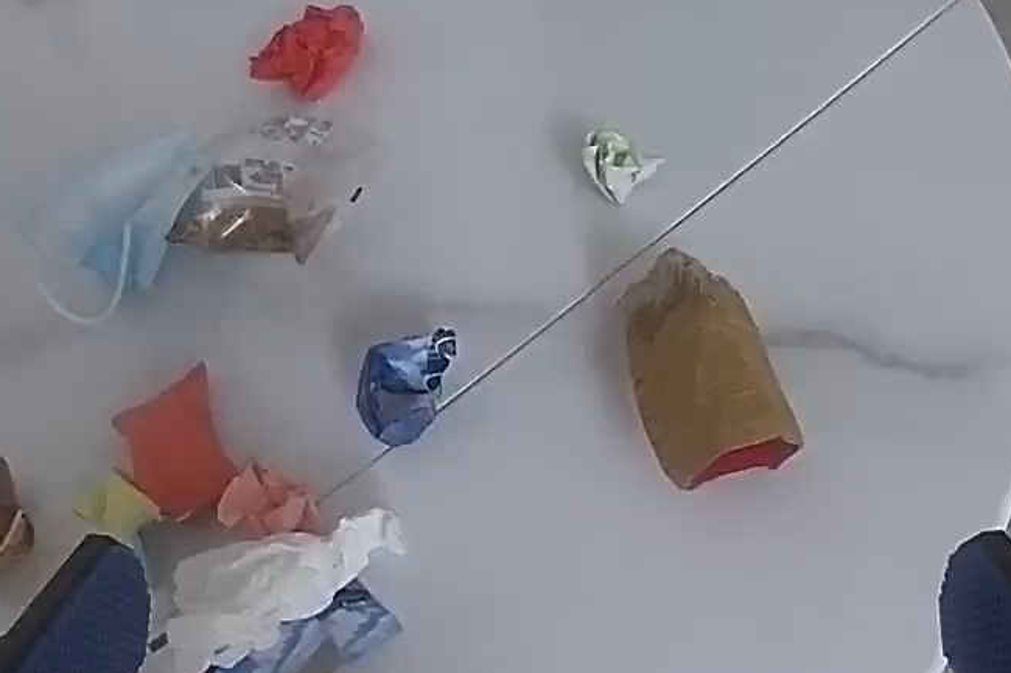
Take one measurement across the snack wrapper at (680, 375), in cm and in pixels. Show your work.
Real span ≈ 5.5 cm
Edges: (635, 395), (762, 342)
Span in the image = √((762 - 635)² + (395 - 342)²) = 138 px
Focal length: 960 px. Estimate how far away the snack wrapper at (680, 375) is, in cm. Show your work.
Distance from the camera = focal length × real span / span in the image = 960 × 5.5 / 138 = 38.3 cm
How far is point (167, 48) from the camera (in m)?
0.662
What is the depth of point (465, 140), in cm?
53.8
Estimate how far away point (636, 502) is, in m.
0.383
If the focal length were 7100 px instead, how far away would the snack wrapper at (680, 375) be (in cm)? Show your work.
Distance from the camera = focal length × real span / span in the image = 7100 × 5.5 / 138 = 283.0 cm
